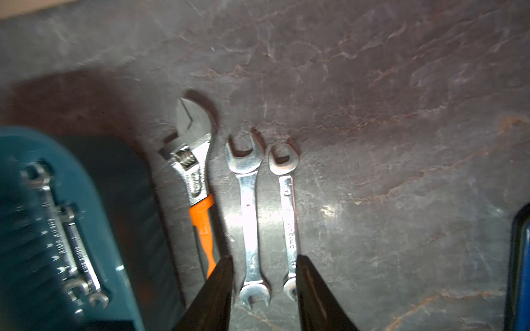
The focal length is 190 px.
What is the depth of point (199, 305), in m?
0.07
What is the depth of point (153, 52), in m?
0.16
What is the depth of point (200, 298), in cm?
6.9
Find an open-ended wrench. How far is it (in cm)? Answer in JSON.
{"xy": [243, 166], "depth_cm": 16.7}
